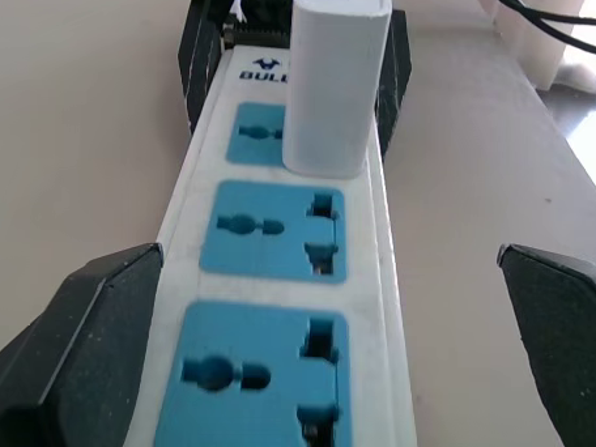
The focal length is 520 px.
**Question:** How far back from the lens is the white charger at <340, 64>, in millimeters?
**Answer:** 126 millimeters

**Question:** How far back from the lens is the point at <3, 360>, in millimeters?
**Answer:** 62 millimeters

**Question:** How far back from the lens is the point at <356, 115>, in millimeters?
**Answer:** 135 millimeters

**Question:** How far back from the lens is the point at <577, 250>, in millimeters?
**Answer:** 183 millimeters

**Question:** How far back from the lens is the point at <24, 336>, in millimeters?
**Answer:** 65 millimeters

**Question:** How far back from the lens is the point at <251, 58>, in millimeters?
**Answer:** 199 millimeters

